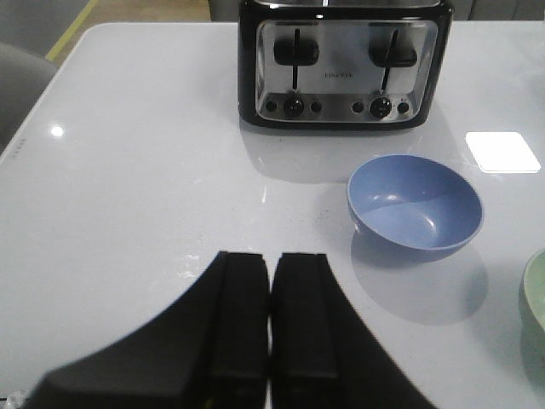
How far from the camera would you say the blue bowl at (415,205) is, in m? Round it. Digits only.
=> 0.49
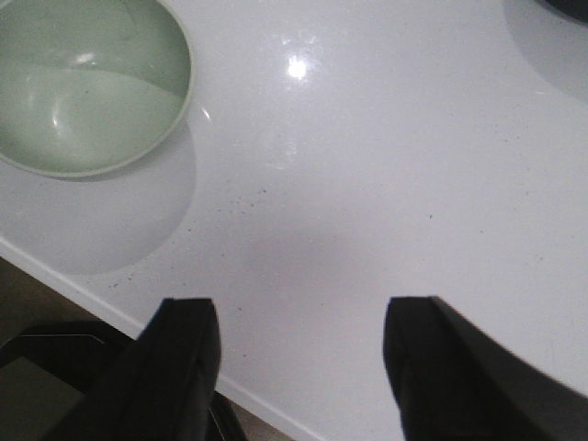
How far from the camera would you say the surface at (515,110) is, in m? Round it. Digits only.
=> 0.35
